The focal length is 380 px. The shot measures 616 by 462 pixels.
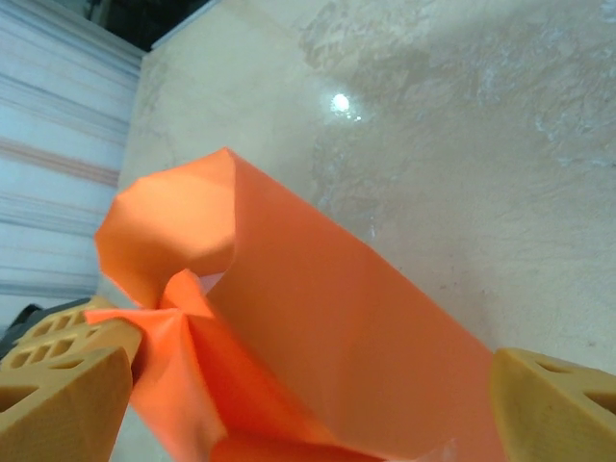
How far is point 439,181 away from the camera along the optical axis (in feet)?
0.915

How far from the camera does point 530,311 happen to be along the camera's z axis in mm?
223

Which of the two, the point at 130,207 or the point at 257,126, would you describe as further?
the point at 257,126

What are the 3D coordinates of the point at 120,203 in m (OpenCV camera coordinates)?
(-0.084, -0.011, 0.172)

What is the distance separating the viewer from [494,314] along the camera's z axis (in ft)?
0.776

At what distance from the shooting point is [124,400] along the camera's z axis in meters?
0.094

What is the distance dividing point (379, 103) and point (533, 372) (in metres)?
0.289

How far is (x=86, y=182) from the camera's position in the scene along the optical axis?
2.312 feet

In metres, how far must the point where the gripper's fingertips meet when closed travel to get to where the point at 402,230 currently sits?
0.213

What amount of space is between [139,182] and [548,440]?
16.8cm

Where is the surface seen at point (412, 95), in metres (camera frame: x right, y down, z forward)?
(0.087, -0.109, 0.309)

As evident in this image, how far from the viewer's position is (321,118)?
37.4 cm

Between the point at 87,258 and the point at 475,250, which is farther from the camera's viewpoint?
the point at 87,258

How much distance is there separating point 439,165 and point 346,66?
0.494 ft

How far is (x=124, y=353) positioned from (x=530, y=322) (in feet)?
0.725

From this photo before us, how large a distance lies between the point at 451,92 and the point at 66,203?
676mm

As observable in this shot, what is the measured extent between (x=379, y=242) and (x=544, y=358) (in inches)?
8.60

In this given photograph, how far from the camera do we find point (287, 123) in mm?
408

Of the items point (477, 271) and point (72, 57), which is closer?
point (477, 271)

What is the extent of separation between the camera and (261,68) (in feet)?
1.514

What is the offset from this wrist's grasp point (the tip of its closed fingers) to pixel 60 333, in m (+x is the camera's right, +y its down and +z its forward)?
(-0.120, 0.017, 0.089)

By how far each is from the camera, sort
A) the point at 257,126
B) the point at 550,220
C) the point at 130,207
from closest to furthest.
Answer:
1. the point at 130,207
2. the point at 550,220
3. the point at 257,126

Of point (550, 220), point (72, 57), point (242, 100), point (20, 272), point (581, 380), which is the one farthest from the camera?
point (72, 57)

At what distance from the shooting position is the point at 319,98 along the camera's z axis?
383mm

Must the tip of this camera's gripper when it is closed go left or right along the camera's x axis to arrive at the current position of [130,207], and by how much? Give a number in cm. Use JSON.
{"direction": "left", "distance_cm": 7.9}

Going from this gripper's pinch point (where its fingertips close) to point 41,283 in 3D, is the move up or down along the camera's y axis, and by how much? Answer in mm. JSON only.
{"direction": "down", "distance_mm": 61}

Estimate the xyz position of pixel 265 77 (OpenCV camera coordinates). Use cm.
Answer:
(-4.9, -18.1, 45.3)
